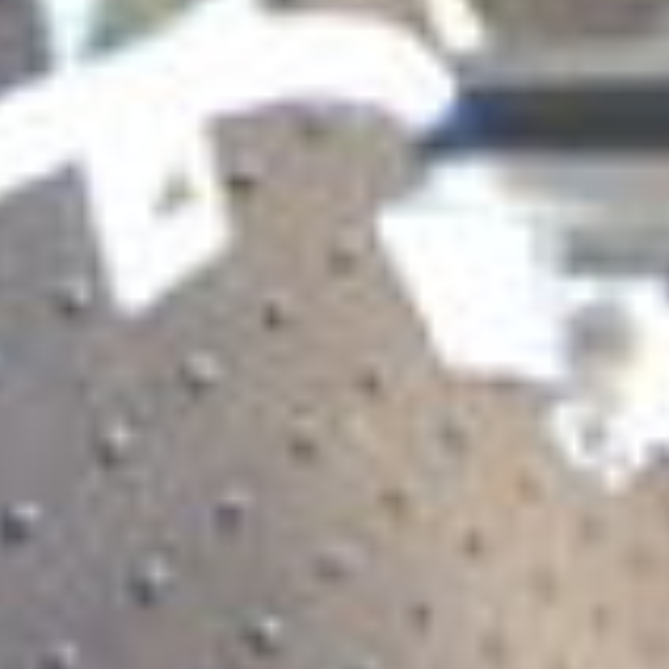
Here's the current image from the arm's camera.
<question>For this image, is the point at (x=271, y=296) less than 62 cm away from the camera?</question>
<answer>Yes</answer>
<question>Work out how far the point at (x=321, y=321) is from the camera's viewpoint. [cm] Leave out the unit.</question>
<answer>31.0</answer>
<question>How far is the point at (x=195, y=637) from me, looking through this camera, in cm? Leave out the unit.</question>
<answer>28.6</answer>
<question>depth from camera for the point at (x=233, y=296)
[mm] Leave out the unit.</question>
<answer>290</answer>
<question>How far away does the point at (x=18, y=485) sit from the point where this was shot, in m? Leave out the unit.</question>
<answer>0.252</answer>
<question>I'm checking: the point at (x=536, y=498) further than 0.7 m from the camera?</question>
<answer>No</answer>
